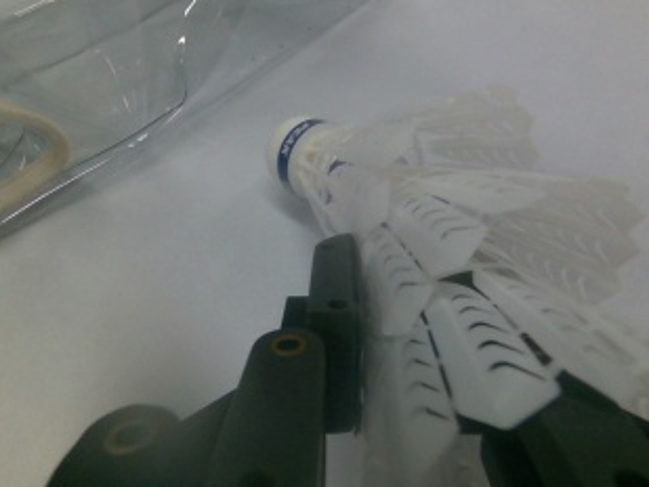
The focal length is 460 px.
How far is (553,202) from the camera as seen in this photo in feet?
0.384

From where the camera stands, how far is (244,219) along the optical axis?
0.158 meters

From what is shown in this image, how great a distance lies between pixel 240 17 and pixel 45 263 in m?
0.161

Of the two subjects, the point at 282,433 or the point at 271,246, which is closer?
the point at 282,433

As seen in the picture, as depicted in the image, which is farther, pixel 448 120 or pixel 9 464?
pixel 448 120

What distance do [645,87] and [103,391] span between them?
0.669ft

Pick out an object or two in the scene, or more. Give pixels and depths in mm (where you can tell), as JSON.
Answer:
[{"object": "white feather shuttlecock", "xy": [444, 204], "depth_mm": 98}, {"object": "clear plastic bag", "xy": [55, 78]}]

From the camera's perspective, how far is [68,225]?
0.568 feet

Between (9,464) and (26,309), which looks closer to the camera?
(9,464)

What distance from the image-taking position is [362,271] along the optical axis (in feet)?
0.307

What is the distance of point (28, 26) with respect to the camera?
292 mm

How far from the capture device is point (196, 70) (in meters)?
0.221

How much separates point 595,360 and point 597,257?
0.046 meters

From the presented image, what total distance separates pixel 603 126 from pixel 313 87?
0.113 m

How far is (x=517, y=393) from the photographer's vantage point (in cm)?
6.0

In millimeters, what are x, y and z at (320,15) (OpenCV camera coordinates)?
(-2, -116, 231)

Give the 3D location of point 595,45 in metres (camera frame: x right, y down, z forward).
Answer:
(0.108, -0.079, 0.177)

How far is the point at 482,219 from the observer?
0.100 m
